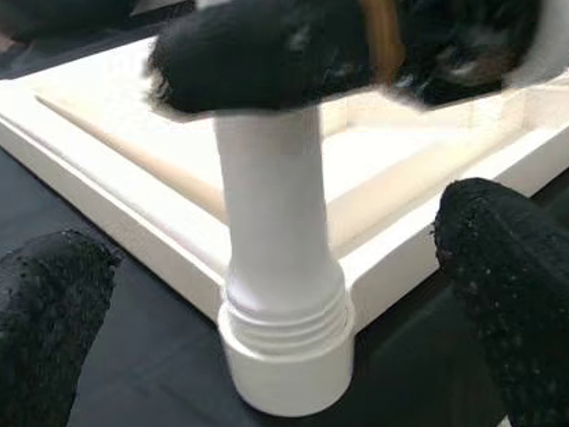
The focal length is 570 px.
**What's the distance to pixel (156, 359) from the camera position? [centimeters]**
25.2 cm

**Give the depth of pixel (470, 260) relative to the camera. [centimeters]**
9.2 cm

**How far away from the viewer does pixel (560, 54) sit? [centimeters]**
14.4 cm

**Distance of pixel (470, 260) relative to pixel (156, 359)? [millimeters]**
191 mm

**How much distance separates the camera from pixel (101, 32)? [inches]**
31.2 in

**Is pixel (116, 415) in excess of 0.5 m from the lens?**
no

